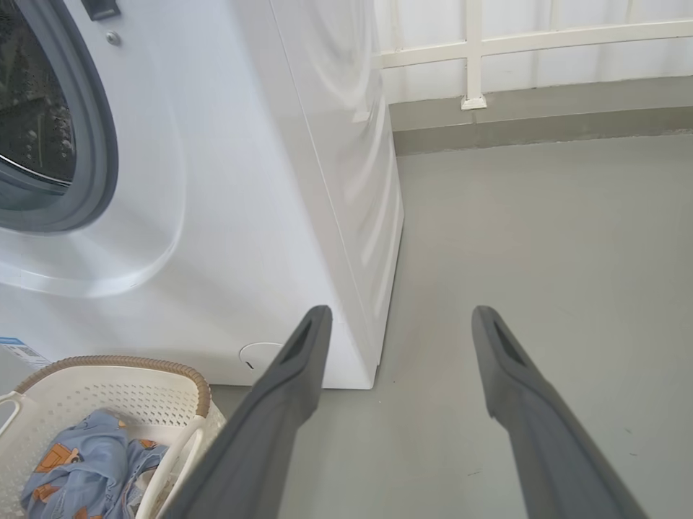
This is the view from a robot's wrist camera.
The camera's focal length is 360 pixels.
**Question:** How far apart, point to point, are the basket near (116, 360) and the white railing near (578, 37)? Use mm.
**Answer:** 1110

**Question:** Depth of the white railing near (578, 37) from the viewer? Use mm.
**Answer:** 788

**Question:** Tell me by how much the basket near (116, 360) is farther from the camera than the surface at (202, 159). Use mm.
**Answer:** 188

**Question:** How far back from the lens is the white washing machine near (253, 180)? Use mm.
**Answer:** 266

